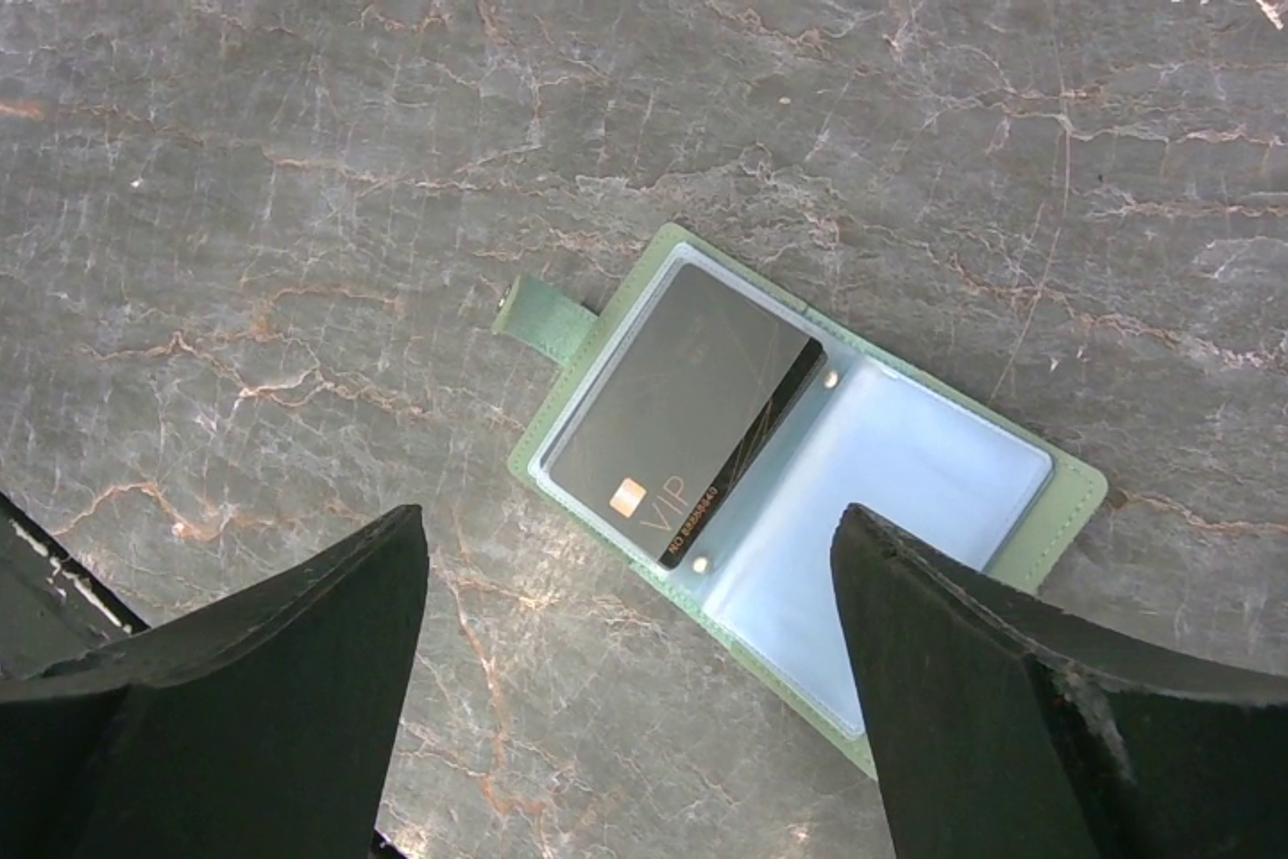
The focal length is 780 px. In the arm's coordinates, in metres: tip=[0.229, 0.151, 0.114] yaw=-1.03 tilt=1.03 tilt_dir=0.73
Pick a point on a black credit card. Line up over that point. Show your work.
Black credit card: at (694, 394)
Where the gripper would land: (730, 518)
Offset right in the image ≈ -0.010 m
Offset up in the image ≈ 0.039 m
Image right, in the arm's axes = (cos(yaw), sin(yaw)) = (cos(-1.03), sin(-1.03)) = (0.515, -0.857)
Image up, in the arm's axes = (-sin(yaw), cos(yaw)) = (0.857, 0.515)
Move = offset right * image right + offset up * image up = -0.010 * (0.515, -0.857) + 0.039 * (0.857, 0.515) = (0.028, 0.029) m
Goal = tip + move = (0.229, 0.151) + (0.028, 0.029) = (0.257, 0.180) m
Length of the move = sqrt(0.028^2 + 0.029^2) = 0.040 m
Lined up before moving (within 0.02 m)? 0.040 >= 0.02, so no
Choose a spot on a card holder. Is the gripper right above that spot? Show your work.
Card holder: at (784, 645)
Where the gripper would land: (730, 518)
Offset right in the image ≈ 0.016 m
Offset up in the image ≈ -0.038 m
Image right, in the arm's axes = (cos(yaw), sin(yaw)) = (cos(-1.03), sin(-1.03)) = (0.515, -0.857)
Image up, in the arm's axes = (-sin(yaw), cos(yaw)) = (0.857, 0.515)
Move = offset right * image right + offset up * image up = 0.016 * (0.515, -0.857) + (-0.038) * (0.857, 0.515) = (-0.024, -0.033) m
Goal = tip + move = (0.229, 0.151) + (-0.024, -0.033) = (0.205, 0.118) m
Length of the move = sqrt((-0.024)^2 + (-0.033)^2) = 0.041 m
Lined up (within 0.02 m)? 0.041 >= 0.02, so no
